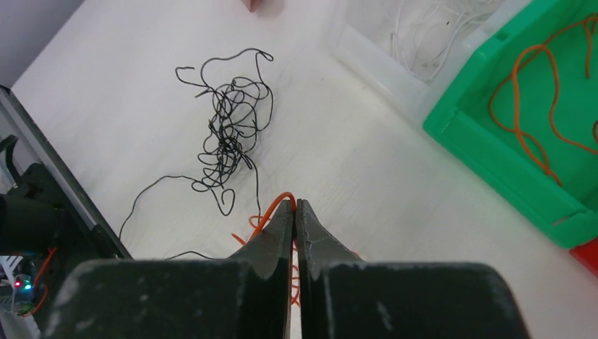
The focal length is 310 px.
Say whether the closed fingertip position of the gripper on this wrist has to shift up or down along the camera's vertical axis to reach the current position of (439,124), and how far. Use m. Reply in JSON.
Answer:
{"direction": "up", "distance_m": 0.050}

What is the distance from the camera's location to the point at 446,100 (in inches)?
8.37

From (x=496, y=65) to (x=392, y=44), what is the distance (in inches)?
4.36

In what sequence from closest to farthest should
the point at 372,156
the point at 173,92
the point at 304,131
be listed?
the point at 372,156 < the point at 304,131 < the point at 173,92

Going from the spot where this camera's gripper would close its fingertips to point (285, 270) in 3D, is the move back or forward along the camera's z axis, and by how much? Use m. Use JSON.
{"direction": "back", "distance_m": 0.074}

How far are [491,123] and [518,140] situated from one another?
0.023 meters

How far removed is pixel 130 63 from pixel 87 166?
0.147m

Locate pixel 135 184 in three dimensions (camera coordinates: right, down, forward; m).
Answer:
(-0.185, 0.016, 0.346)

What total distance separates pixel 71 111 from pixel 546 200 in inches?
20.89

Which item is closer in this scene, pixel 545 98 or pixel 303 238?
pixel 303 238

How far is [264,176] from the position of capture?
0.975 ft

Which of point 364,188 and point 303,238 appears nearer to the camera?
point 303,238

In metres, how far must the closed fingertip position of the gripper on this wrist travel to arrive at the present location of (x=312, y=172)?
0.135

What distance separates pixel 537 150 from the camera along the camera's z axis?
0.229m

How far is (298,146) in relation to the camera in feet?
0.967

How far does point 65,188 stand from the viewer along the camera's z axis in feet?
1.234

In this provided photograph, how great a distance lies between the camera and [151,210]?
328 millimetres

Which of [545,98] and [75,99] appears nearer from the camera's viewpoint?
[545,98]

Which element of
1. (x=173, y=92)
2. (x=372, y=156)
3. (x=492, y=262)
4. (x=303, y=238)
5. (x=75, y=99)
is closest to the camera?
(x=303, y=238)

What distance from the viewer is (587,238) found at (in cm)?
17.6

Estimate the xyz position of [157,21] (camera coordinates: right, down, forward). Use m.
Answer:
(-0.191, -0.203, 0.413)

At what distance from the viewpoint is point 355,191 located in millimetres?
266

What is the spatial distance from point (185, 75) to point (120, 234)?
19.6 centimetres

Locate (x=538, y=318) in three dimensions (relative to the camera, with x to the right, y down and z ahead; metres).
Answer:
(0.163, 0.100, 0.204)

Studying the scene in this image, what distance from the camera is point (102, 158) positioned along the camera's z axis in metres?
0.374

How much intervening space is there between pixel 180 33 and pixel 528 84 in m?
0.383

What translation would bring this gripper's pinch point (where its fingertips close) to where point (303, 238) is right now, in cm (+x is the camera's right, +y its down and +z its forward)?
(0.3, 0.4, -5.5)
